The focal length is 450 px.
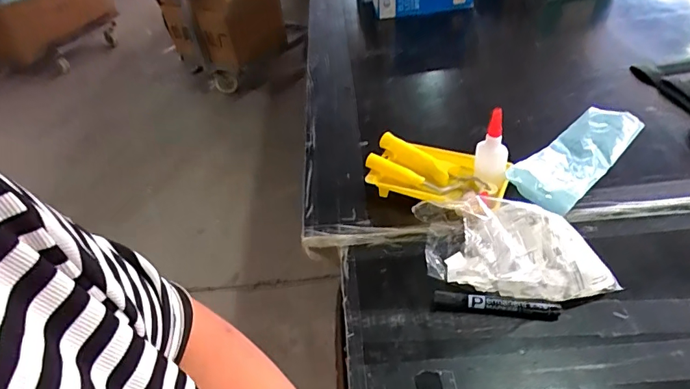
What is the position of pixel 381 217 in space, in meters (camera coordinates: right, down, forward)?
(0.058, 0.036, 0.713)

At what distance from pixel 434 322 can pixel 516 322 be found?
3.66 inches

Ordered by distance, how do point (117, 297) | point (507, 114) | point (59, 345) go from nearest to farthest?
point (59, 345), point (117, 297), point (507, 114)

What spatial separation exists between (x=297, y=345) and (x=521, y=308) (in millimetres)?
1021

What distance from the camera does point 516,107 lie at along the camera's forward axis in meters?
0.808

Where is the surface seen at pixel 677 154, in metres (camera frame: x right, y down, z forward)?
(0.526, -0.063, 0.720)

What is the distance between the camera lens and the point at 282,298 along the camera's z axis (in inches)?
59.63

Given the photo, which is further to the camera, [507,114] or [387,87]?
[387,87]

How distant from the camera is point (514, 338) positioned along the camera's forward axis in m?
0.513

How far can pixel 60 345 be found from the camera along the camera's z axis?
20.0 centimetres

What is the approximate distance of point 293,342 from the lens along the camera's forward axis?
4.686ft

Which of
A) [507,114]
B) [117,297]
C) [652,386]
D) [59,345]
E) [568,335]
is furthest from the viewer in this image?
[507,114]

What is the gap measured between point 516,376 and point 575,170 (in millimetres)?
353

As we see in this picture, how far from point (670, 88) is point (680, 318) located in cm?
53.1

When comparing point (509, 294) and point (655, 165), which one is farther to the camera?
point (655, 165)

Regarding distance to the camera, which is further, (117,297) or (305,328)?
(305,328)

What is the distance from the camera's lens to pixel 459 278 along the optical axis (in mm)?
560

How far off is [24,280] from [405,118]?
0.812m

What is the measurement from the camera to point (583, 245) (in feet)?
1.750

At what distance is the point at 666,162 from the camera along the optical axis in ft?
2.297

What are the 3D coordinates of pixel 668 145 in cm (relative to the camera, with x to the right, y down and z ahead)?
(52.7, -8.0, 74.0)

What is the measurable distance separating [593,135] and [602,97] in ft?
0.507

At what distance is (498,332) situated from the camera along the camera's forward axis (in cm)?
52.0
